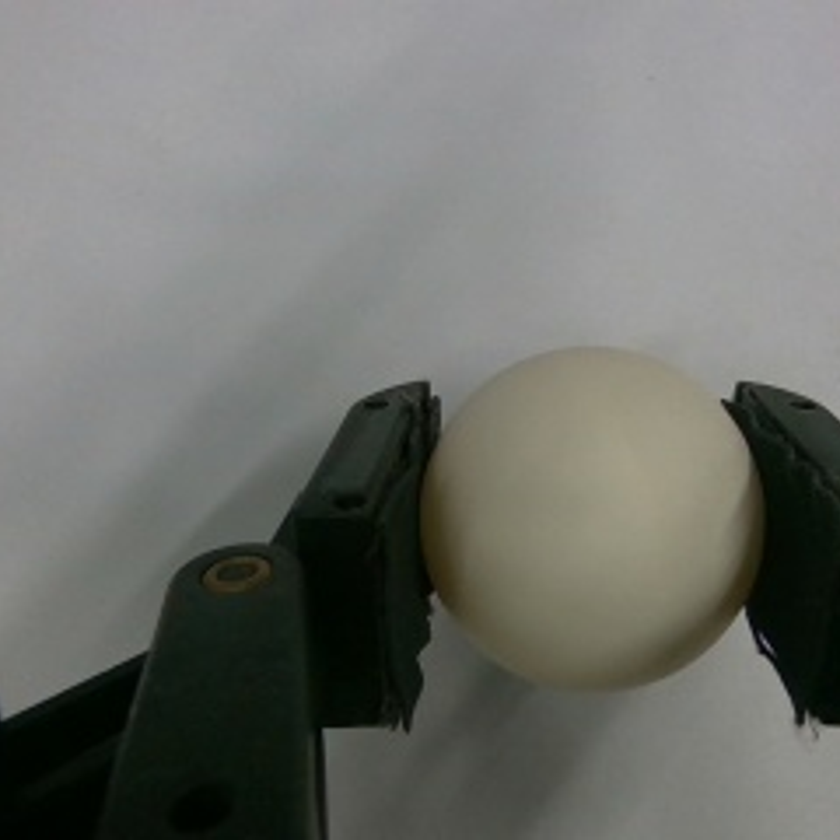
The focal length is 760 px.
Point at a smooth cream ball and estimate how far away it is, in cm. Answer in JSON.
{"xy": [589, 481], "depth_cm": 6.9}
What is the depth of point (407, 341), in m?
0.135
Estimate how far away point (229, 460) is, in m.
0.130
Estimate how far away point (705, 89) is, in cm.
14.6
